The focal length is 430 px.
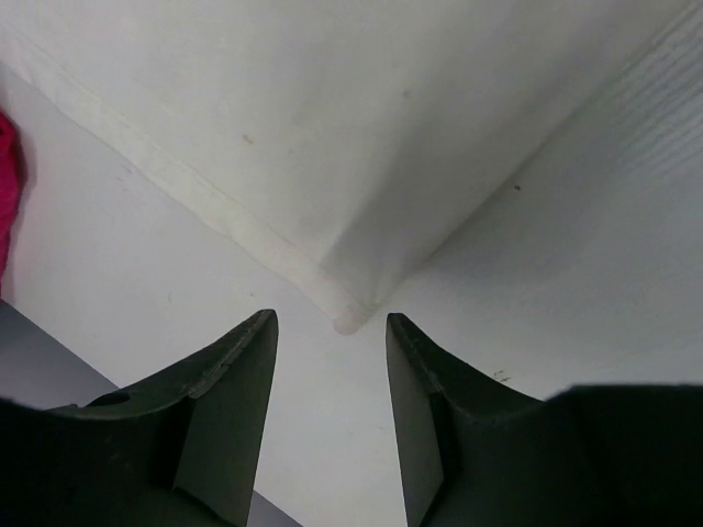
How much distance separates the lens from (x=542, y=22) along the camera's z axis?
10.1 centimetres

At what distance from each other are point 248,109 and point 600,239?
0.397ft

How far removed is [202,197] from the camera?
18.4 cm

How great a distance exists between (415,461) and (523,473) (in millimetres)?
52

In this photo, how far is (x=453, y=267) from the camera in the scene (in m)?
0.153

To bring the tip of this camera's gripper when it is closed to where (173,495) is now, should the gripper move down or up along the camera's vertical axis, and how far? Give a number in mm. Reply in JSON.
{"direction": "down", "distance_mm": 18}

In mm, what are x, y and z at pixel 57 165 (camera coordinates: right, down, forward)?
(-147, -53, 215)

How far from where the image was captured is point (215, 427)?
0.274 feet

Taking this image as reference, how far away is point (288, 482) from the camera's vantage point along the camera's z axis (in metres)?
0.333

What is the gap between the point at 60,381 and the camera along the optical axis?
1.278 feet

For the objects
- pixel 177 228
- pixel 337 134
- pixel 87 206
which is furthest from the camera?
pixel 87 206

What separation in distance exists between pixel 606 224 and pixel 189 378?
11.8cm

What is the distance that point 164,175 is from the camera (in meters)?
0.186

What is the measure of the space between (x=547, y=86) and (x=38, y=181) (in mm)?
251

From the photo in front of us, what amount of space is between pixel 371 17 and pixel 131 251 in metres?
0.182

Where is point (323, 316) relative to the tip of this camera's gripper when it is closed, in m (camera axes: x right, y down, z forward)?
(-0.006, 0.004, 0.049)

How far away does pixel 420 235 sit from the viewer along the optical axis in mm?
150

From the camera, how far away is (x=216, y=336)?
0.813 feet

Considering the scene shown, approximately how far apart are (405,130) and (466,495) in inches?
3.98

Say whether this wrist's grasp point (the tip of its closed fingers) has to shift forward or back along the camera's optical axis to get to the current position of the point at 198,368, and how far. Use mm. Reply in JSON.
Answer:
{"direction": "back", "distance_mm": 57}

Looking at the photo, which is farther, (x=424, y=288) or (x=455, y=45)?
(x=424, y=288)

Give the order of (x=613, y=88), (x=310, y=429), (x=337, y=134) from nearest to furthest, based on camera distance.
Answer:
(x=613, y=88), (x=337, y=134), (x=310, y=429)

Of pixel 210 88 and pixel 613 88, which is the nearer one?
pixel 613 88

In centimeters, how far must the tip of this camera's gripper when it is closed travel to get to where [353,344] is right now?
5.5

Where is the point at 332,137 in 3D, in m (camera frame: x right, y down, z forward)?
(-0.005, -0.044, 0.142)

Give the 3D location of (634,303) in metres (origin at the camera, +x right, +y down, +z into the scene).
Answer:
(0.090, 0.010, 0.133)

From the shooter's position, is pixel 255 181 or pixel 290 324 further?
pixel 290 324
